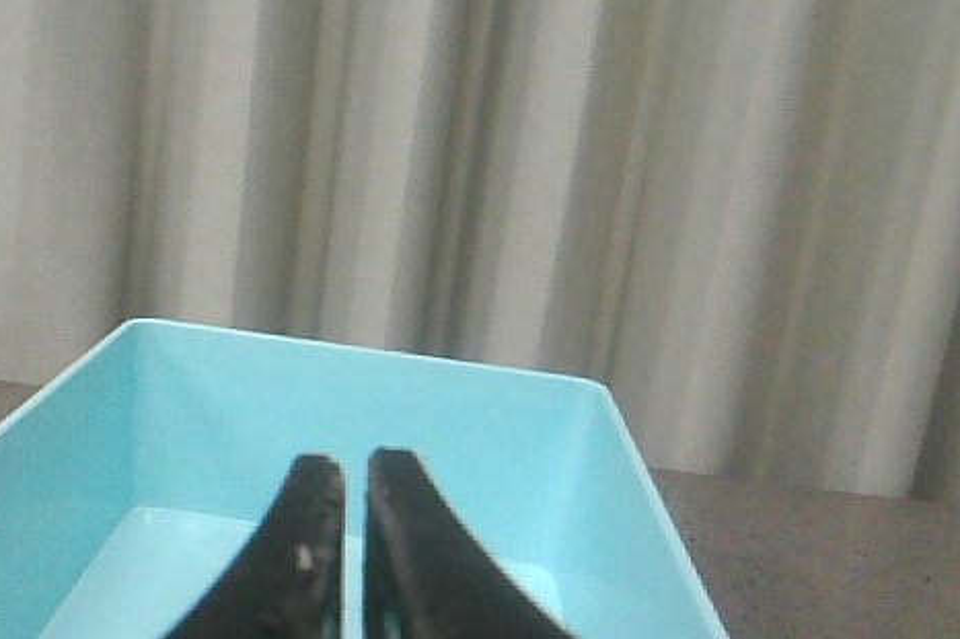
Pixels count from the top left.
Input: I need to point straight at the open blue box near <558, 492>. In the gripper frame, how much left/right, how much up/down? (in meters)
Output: Go 0.11 m right and 0.20 m down.
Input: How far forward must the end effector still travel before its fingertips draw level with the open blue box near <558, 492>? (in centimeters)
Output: Around 33 cm to go.
